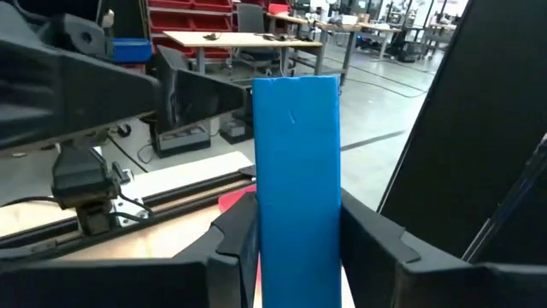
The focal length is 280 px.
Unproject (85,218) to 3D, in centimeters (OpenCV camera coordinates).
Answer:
(-33.5, 11.0, 48.1)

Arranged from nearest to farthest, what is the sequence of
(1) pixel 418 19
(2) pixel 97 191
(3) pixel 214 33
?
(2) pixel 97 191 → (3) pixel 214 33 → (1) pixel 418 19

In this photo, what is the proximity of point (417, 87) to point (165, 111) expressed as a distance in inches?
220.92

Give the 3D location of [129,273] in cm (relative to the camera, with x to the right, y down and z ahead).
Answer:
(-1.8, 1.4, 3.3)

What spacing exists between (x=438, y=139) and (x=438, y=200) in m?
0.304

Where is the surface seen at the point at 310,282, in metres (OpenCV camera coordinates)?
(0.013, 0.046, 0.100)

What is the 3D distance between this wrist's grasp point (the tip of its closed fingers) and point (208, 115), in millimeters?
97

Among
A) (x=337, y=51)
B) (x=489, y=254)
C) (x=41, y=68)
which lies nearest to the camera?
(x=41, y=68)

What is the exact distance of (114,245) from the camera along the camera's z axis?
0.506 m

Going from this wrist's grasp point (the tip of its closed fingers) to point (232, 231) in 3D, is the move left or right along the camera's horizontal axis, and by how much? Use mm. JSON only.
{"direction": "left", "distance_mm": 21}

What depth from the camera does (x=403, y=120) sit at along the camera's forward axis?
11.994ft

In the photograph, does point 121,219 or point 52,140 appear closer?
point 52,140

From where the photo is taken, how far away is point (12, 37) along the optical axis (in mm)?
99

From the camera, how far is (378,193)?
217.8 centimetres

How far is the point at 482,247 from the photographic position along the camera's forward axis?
1208mm

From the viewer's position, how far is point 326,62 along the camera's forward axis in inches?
184.54

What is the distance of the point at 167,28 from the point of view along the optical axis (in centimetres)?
393.5

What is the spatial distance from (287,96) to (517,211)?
1.397 m

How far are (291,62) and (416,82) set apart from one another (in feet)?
8.209

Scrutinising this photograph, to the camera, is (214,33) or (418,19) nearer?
(214,33)

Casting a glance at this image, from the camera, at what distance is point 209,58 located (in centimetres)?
435.4

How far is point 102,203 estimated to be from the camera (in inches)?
19.12

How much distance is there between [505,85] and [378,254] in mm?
1324

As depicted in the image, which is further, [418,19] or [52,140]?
[418,19]

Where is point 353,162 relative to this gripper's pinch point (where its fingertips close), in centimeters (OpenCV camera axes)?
(72.3, 3.9, 246.5)

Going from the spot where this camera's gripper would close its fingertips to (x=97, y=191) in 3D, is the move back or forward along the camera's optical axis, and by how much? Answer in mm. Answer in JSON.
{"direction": "forward", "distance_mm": 339}
